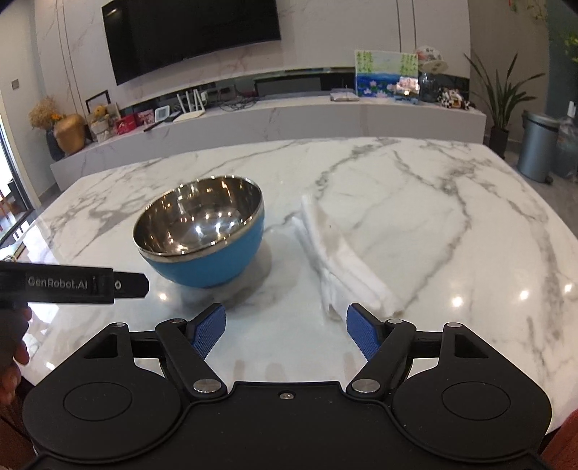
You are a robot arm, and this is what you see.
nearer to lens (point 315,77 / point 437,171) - point 437,171
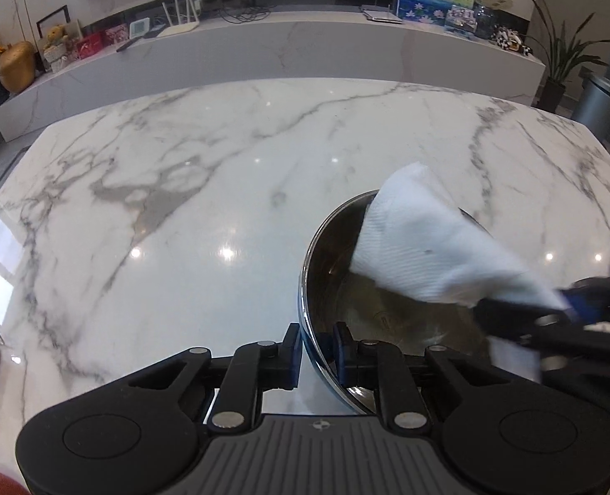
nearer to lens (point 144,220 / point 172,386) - point 172,386
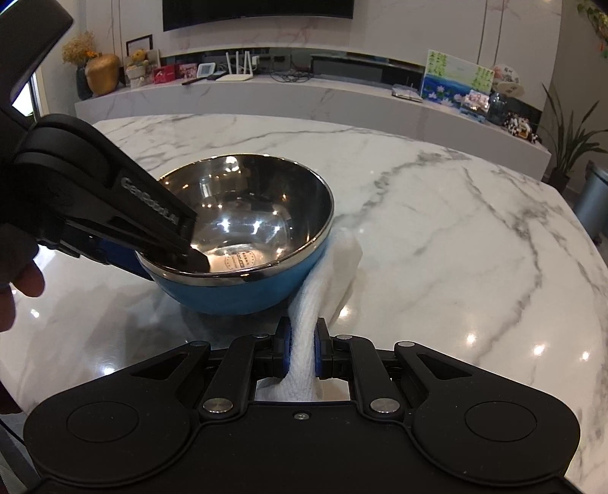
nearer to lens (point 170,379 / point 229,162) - point 170,379
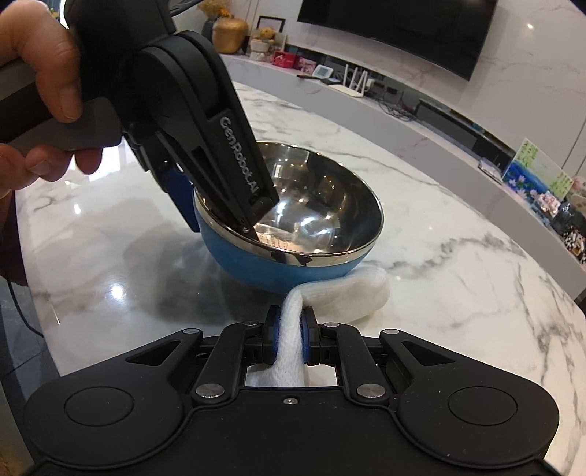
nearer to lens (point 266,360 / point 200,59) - point 200,59
